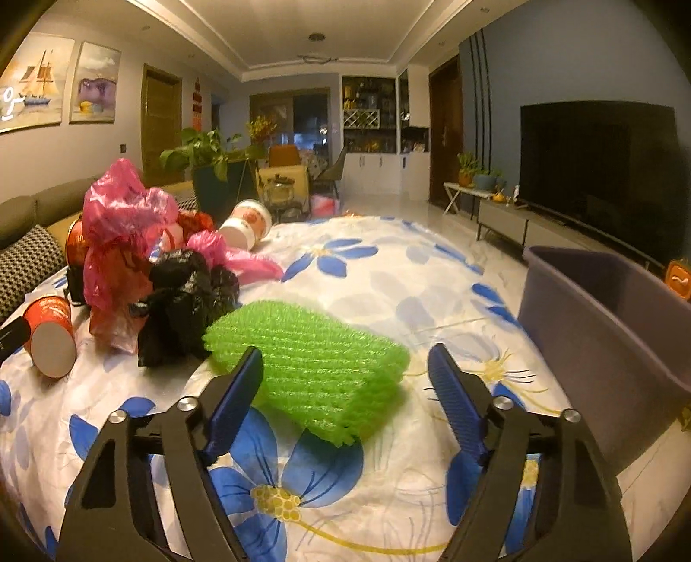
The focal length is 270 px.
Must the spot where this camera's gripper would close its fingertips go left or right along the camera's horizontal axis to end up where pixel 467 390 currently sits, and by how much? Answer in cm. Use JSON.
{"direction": "right", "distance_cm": 4.0}

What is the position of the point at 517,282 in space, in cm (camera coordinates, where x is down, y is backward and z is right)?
(-1.1, -145.9, 110.9)

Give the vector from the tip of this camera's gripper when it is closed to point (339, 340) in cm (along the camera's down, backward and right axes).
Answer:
(-1.0, 0.7, -0.4)

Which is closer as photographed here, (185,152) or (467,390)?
(467,390)

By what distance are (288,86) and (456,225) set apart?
4.016m

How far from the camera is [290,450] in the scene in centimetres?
10.6

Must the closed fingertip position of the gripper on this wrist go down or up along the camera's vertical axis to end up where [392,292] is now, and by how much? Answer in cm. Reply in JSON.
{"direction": "up", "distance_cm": 3.0}

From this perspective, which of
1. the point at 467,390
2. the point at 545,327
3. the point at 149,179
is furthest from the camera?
the point at 149,179

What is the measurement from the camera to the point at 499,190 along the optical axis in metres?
2.175

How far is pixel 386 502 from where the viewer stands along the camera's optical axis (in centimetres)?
8.2

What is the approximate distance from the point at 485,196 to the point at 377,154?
3.024 metres

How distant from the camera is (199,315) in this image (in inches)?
6.86

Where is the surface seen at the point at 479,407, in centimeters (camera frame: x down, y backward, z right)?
(3.8, -6.8, 4.2)

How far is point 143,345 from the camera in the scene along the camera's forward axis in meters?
0.155

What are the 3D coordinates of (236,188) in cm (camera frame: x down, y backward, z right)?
(-23.9, -60.2, -27.0)

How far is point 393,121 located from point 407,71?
3.521 feet

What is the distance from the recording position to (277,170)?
2074mm

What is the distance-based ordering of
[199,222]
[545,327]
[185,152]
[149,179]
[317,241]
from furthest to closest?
[149,179]
[185,152]
[317,241]
[199,222]
[545,327]

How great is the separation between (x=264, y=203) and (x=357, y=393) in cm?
107.1

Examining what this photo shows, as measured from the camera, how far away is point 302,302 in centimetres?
20.0

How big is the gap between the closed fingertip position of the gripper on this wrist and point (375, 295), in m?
0.078

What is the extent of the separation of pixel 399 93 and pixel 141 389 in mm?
5410

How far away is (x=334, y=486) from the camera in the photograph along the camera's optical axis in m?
0.090

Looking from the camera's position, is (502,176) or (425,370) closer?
(425,370)

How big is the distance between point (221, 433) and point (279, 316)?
90 millimetres

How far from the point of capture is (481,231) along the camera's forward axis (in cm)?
243.8

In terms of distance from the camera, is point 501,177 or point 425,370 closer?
point 425,370
